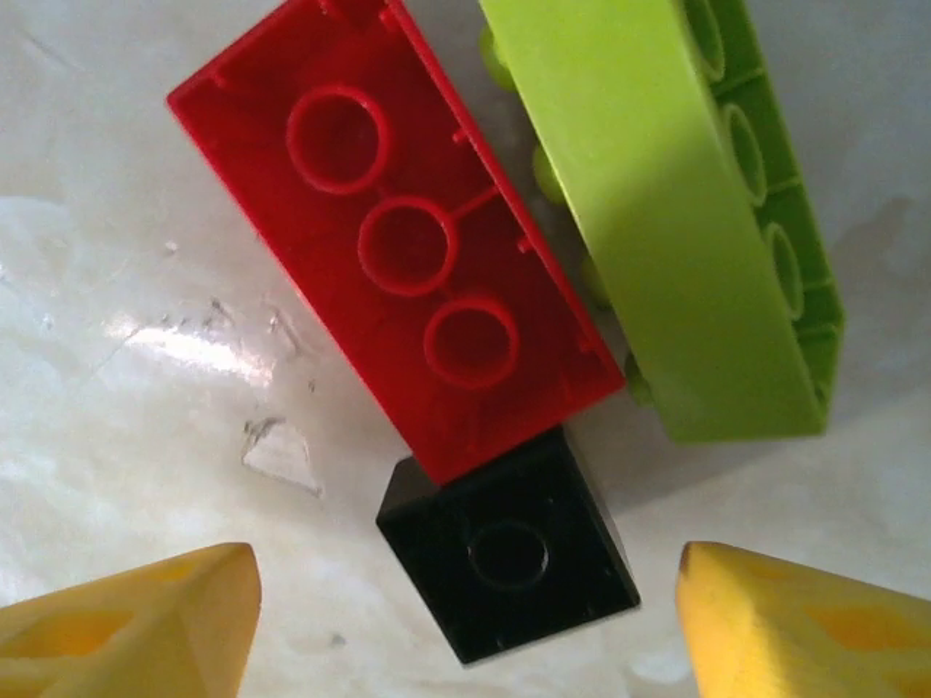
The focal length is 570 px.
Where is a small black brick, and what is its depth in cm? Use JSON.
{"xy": [509, 559], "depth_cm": 9.0}
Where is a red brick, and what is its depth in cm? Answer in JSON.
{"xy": [393, 240], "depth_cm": 8.0}
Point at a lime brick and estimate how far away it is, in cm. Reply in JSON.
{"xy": [684, 202], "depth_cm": 6.3}
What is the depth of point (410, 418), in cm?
8.3
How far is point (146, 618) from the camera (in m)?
0.07
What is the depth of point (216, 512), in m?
0.12
